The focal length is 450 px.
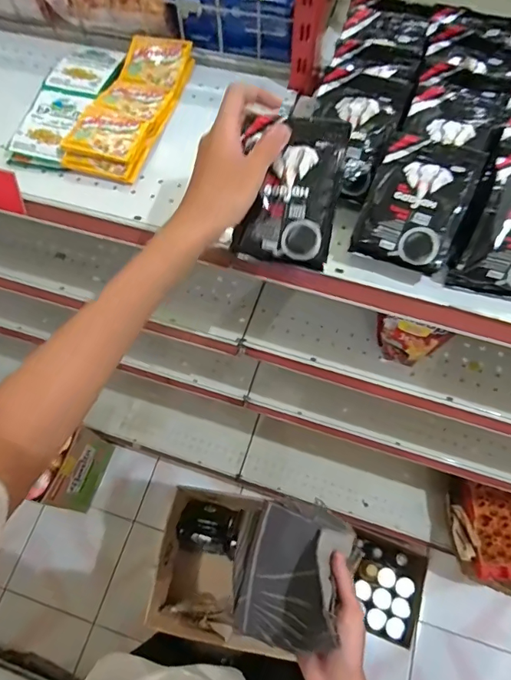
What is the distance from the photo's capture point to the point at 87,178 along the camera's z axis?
0.55 m

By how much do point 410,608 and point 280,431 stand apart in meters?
0.56

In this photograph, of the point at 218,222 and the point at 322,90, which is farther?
the point at 322,90

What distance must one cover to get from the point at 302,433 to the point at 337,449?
10.8cm

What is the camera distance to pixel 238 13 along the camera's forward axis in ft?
1.96

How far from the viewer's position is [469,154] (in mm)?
455

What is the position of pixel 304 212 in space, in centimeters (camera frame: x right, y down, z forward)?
(4.3, -11.3, 40.8)

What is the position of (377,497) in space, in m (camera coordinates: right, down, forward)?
(0.337, 0.438, 1.239)

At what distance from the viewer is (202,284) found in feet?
2.48

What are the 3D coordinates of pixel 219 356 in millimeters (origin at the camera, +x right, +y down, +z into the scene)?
(-80, 38, 969)

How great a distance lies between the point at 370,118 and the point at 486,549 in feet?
3.35

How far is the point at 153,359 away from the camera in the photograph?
0.94 meters

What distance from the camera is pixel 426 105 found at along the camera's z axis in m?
0.47

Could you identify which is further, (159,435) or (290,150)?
(159,435)

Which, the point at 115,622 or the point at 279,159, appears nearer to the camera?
the point at 279,159

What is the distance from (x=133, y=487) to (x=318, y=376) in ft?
3.11

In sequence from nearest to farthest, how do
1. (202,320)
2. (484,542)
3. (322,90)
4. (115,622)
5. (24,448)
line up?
(24,448) → (322,90) → (202,320) → (484,542) → (115,622)

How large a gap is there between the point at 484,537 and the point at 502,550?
0.04 metres

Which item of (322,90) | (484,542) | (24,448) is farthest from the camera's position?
(484,542)

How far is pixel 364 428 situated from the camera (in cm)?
93.5

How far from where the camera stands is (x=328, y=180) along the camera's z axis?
0.40 m

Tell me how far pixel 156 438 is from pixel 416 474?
2.453 ft

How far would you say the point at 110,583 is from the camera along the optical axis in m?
1.32
